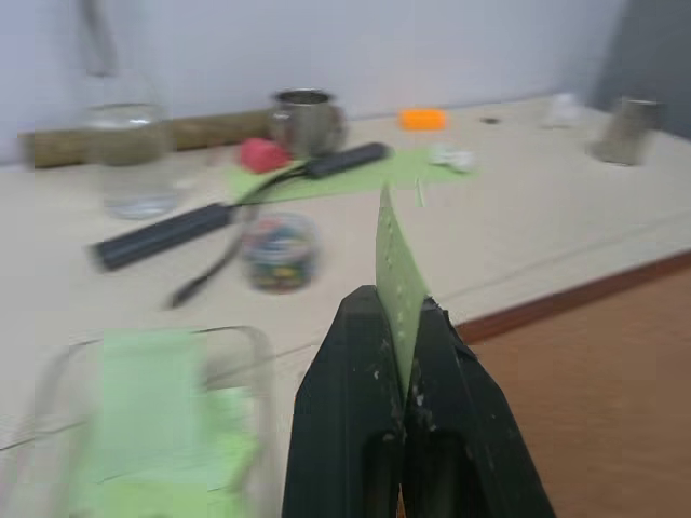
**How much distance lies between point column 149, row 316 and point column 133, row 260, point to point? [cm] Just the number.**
7.5

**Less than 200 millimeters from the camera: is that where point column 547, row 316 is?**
no

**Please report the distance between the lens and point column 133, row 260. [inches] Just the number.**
13.7

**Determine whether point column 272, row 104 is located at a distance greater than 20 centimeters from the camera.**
yes

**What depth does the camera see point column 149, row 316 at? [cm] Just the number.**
29.6

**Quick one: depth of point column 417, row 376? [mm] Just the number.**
64

